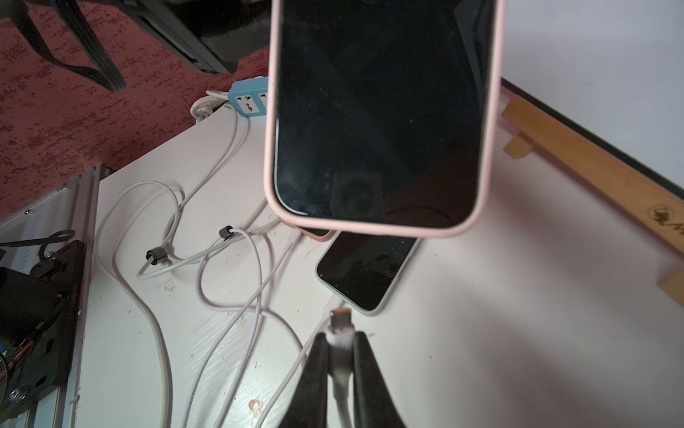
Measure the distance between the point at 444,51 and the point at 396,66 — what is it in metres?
0.01

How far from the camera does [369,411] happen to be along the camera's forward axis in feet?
0.20

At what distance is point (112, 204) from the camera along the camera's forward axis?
0.41 meters

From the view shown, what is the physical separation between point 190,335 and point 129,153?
477 millimetres

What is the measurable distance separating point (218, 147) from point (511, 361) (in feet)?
1.52

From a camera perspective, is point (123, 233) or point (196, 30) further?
point (123, 233)

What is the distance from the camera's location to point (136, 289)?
0.29 meters

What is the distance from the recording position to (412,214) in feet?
0.25

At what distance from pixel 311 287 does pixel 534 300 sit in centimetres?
18.5

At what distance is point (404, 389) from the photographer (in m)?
0.17

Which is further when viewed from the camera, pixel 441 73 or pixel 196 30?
pixel 196 30

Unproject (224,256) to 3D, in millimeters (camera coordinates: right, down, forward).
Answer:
(-134, 50, 284)

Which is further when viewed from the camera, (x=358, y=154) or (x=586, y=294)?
(x=586, y=294)

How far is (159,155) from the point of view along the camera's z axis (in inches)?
18.05

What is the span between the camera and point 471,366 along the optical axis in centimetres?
17.3

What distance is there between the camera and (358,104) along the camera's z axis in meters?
0.08

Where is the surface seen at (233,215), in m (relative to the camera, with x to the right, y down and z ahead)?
(-0.138, 0.006, 0.318)
